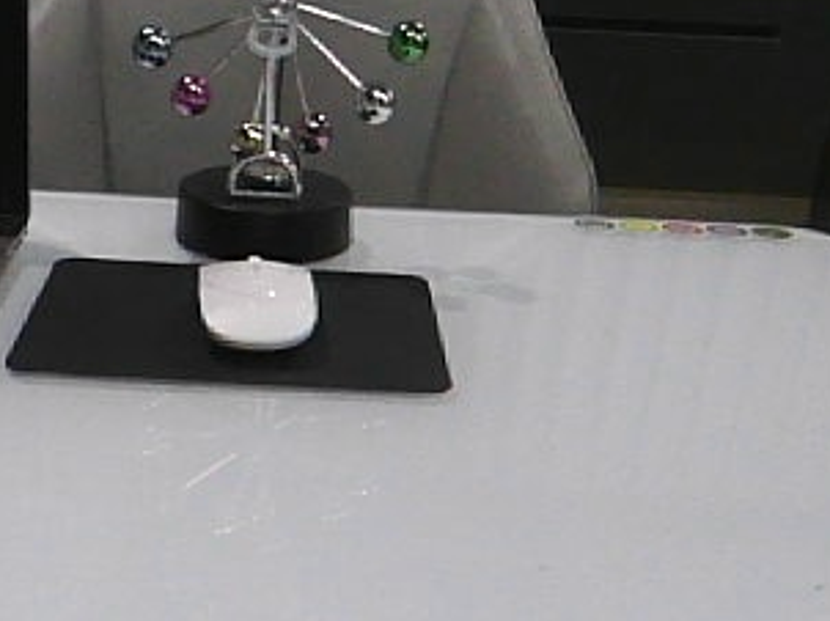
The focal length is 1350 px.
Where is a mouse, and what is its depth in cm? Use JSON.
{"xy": [256, 303], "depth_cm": 65.2}
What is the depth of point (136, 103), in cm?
100.4
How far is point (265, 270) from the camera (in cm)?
68.9
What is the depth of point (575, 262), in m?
0.798
